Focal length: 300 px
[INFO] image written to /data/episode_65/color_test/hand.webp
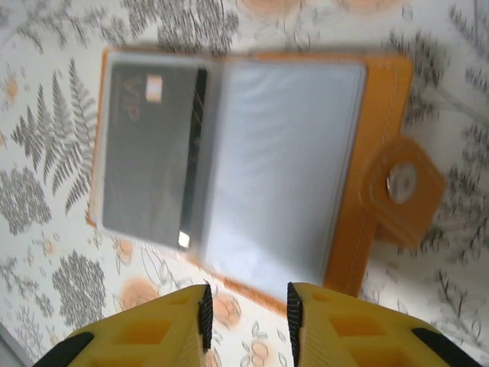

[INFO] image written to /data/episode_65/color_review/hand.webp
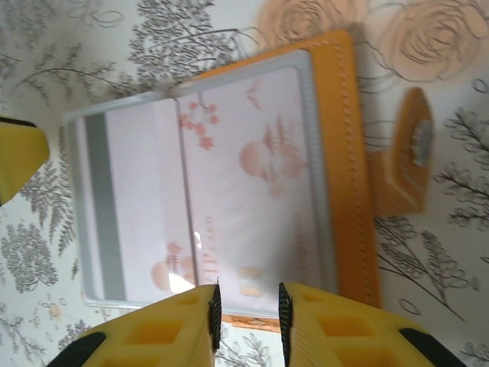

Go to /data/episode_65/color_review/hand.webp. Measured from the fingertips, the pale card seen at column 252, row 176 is 42 millimetres away.
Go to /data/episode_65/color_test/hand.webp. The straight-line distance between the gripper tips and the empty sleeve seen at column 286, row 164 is 50 millimetres.
